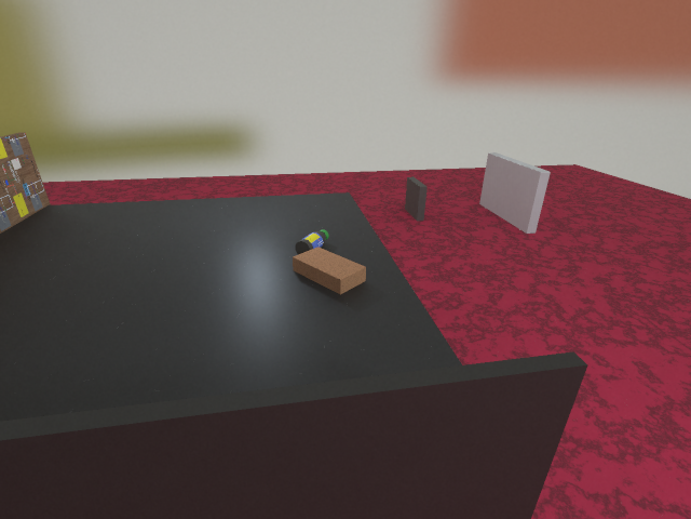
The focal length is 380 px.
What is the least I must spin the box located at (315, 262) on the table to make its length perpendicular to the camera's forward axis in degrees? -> 43
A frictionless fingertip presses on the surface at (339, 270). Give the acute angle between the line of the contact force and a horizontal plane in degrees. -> 90
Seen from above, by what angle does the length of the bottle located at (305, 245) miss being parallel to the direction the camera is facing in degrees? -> 26
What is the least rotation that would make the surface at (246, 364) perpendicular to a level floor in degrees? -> 90
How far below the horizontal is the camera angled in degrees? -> 26
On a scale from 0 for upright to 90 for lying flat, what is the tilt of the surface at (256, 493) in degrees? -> 0
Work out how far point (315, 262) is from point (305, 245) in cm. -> 10
